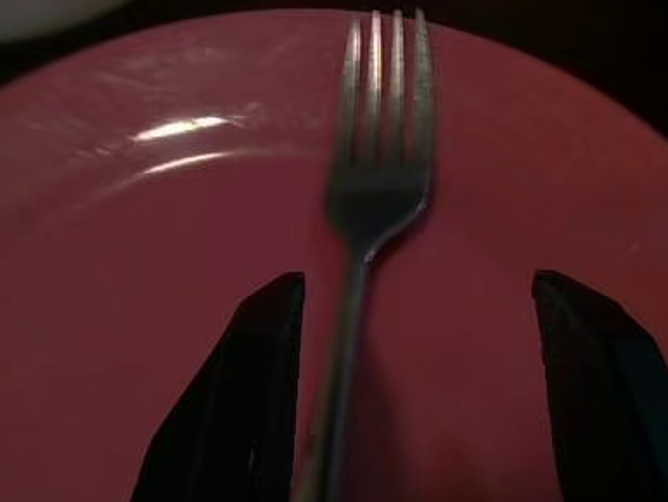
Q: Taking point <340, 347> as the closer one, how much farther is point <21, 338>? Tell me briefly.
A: My estimate is 0.021m.
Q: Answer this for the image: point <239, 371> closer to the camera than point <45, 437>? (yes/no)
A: Yes
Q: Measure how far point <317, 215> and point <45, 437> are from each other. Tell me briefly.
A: 0.071m or so.
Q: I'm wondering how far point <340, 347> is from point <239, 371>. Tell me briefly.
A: My estimate is 0.053m.
